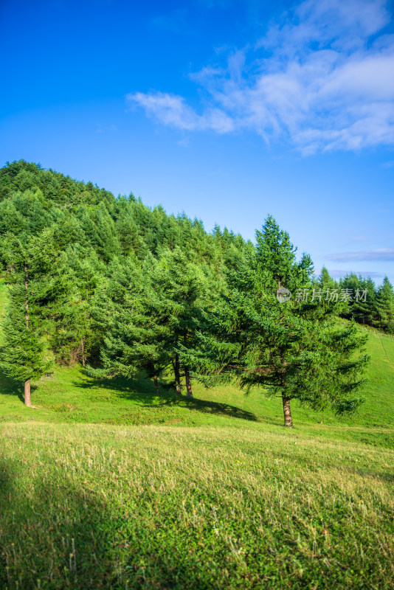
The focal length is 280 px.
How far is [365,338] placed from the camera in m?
21.4

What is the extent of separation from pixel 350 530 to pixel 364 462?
6.66m

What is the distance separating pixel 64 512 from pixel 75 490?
91cm

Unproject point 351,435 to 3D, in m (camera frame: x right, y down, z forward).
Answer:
(11.34, 10.31, 20.84)

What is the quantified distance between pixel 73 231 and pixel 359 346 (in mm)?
76998

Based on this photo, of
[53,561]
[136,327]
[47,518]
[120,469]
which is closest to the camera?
[53,561]

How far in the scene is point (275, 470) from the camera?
25.1 feet

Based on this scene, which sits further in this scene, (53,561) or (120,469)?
(120,469)

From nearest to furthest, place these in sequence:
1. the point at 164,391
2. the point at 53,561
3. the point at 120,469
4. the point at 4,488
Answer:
the point at 53,561, the point at 4,488, the point at 120,469, the point at 164,391

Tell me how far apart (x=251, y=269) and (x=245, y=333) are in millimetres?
5113

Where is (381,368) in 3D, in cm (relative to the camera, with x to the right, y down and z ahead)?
(3255, 1298, 5025)

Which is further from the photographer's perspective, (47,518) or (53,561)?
(47,518)

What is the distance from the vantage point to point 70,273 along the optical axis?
147 ft

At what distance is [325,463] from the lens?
894cm

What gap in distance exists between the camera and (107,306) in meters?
43.2

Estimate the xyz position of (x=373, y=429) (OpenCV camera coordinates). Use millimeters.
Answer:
(15430, 11758, 24812)

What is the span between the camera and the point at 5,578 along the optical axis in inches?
148

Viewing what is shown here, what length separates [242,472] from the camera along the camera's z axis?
290 inches

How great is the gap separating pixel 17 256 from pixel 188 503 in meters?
28.6

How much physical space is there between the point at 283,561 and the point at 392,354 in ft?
222

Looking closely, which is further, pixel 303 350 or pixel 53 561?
pixel 303 350

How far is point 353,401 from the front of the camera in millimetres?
20312

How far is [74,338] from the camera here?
42781mm
